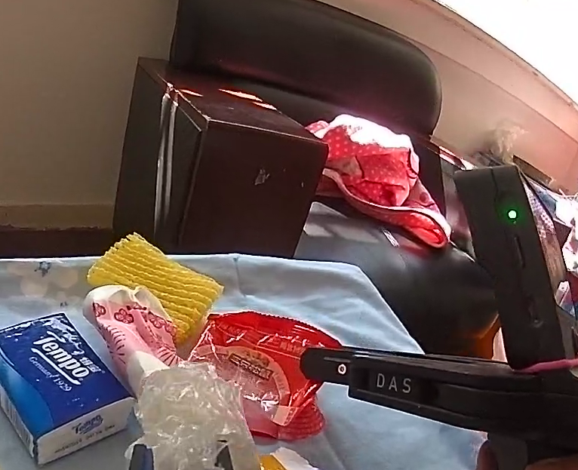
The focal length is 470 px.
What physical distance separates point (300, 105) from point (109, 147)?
21.31 inches

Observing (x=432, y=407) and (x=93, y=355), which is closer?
(x=432, y=407)

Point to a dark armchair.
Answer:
[262, 79]

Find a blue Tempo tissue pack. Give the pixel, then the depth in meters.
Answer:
(54,385), 0.186 meters

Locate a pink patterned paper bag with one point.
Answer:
(130,332)

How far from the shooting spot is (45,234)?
1.222 metres

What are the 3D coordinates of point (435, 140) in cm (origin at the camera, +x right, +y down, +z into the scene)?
(43.2, -28.6, 130.0)

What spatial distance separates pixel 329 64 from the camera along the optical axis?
116.3 centimetres

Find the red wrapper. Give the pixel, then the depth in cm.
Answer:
(254, 373), 25.6 cm

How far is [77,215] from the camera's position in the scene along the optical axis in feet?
4.205

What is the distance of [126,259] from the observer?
301 millimetres

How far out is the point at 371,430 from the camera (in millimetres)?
271

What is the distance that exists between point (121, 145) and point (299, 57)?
54.6 centimetres

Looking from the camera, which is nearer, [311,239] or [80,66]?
[311,239]

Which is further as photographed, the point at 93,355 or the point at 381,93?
the point at 381,93

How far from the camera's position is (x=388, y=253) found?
2.835 feet

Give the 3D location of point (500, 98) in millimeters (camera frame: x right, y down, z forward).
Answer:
(892, -598, 1745)

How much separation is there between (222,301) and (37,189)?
109.7cm

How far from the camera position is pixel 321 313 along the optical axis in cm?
36.7

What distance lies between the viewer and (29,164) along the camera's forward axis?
45.15 inches

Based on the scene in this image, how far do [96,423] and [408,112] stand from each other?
1.281m
